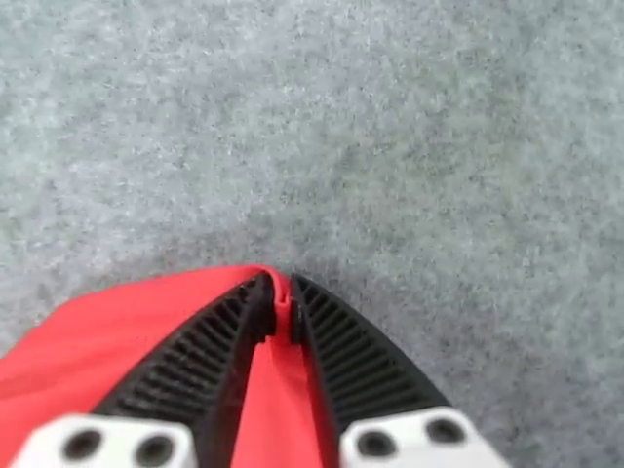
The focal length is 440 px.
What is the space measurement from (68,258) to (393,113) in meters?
0.117

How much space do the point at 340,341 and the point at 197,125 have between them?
8.7 centimetres

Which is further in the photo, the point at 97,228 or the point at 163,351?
the point at 97,228

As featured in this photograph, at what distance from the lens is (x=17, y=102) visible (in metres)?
0.147

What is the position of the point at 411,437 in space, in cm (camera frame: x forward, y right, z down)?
(7.3, 1.7, 3.4)

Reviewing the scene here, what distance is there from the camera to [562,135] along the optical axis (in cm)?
14.4

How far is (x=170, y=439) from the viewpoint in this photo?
7.2 cm

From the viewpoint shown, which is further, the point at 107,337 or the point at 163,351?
the point at 107,337

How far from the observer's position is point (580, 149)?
14.4cm

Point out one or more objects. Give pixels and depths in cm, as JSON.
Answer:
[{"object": "red shirt", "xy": [136, 321], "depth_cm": 13.4}]

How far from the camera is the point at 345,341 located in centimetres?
10.1

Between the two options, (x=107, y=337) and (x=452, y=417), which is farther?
(x=107, y=337)

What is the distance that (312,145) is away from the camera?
0.145 metres

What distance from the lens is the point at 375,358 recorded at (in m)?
0.097

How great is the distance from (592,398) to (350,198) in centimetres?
10.1

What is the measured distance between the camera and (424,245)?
144 millimetres

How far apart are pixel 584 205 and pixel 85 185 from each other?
16.3 cm

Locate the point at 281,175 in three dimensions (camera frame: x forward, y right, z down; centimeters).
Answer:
(14.5, -0.8, -1.8)
